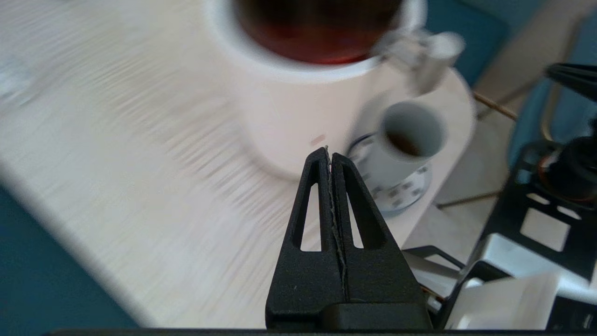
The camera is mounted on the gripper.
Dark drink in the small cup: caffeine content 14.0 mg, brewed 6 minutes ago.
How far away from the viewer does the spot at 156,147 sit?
Looks like 51 cm.

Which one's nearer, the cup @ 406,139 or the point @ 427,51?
Pretty sure it's the point @ 427,51.

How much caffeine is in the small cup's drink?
The drink in the small cup contains 14.0 mg of caffeine.

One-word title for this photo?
Tabletop

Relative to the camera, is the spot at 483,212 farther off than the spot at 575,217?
Yes

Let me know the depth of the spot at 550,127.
The camera is 76 cm from the spot at 550,127.

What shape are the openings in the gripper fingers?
Long and tapered

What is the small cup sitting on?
A patterned saucer

